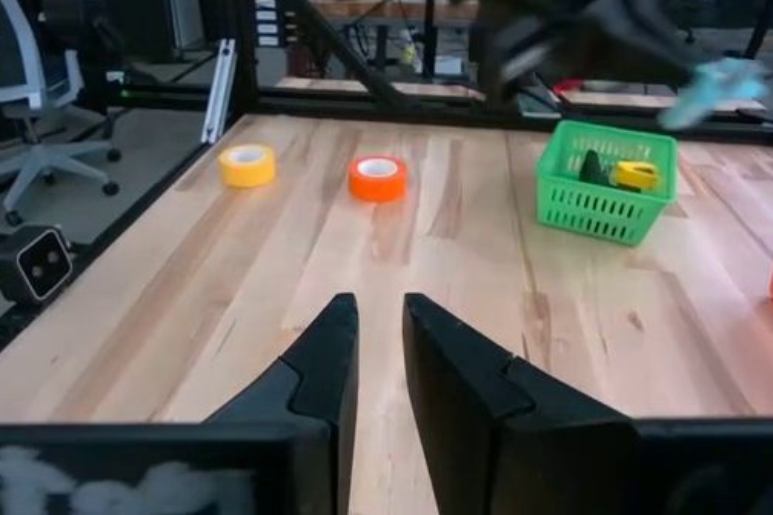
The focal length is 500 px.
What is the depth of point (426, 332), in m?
0.085
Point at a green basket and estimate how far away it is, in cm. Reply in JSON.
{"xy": [603, 212], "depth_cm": 44.0}
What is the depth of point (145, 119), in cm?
315.0
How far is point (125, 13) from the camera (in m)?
3.458
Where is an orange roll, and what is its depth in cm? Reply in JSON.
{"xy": [378, 171], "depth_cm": 54.5}
